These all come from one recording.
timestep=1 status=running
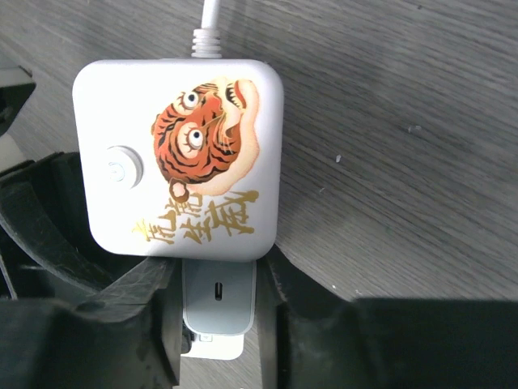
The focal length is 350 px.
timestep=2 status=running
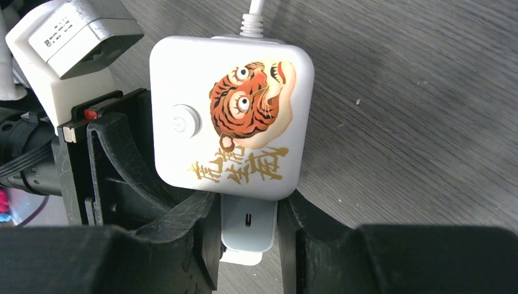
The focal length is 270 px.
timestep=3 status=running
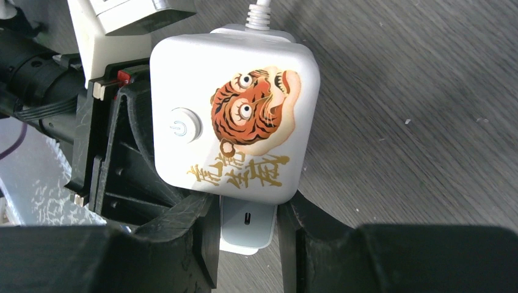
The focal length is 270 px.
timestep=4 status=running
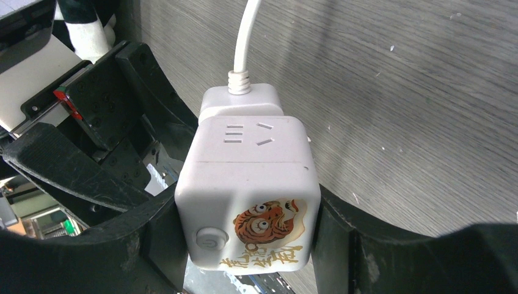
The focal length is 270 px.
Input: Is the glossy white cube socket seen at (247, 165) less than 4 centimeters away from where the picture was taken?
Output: no
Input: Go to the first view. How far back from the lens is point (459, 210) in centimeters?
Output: I'd estimate 14.3 centimeters.
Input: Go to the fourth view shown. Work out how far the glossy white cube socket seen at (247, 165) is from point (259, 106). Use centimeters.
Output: Looks like 4.7 centimeters.
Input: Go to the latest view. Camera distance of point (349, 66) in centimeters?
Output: The depth is 18.5 centimeters.
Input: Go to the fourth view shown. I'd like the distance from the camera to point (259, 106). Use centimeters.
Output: I'd say 14.0 centimeters.
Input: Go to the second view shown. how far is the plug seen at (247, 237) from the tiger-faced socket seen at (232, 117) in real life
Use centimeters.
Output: Estimated: 6.5 centimeters.
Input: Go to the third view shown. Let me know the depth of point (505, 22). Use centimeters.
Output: That's 12.1 centimeters.
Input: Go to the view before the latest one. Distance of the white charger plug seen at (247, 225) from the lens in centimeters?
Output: 12.4 centimeters, roughly.
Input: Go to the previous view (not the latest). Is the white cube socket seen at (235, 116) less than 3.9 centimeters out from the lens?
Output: no
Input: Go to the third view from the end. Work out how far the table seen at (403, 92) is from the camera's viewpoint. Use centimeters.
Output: Maybe 14.2 centimeters.
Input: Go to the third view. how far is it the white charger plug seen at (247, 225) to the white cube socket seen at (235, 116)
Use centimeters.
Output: My estimate is 6.0 centimeters.
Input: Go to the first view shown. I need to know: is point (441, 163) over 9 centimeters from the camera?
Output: yes
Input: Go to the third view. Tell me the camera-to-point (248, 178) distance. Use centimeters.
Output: Point (248, 178) sits about 9.6 centimeters away.
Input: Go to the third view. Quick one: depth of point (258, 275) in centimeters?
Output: Estimated at 24.5 centimeters.
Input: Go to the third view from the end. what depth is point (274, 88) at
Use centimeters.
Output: Roughly 8.3 centimeters from the viewpoint.
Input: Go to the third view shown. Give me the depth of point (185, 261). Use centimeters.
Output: The depth is 7.4 centimeters.
